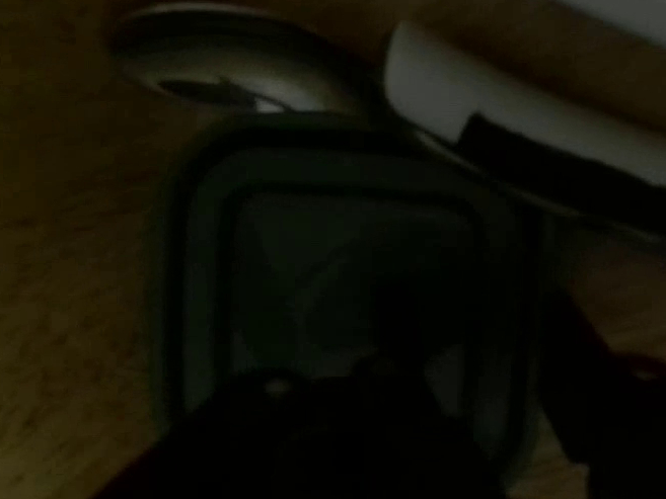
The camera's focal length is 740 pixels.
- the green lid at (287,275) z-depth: 16.5 centimetres
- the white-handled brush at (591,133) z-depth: 14.6 centimetres
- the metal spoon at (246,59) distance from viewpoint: 15.4 centimetres
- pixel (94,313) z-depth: 16.7 centimetres
